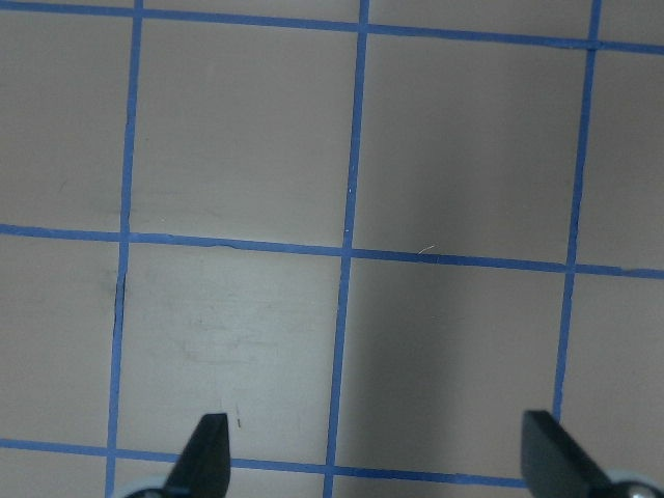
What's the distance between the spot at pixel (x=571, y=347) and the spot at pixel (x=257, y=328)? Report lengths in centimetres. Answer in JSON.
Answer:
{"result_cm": 33.9}
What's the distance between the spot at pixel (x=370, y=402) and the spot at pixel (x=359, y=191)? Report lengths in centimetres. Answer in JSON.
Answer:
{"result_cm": 22.9}
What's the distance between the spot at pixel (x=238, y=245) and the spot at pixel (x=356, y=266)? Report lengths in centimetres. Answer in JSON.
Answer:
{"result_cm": 13.0}
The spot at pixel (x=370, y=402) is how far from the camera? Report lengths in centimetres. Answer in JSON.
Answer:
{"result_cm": 52.4}
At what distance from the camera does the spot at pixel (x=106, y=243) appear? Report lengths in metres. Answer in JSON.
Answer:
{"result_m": 0.522}
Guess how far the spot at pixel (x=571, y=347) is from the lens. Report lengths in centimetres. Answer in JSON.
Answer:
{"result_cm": 52.0}
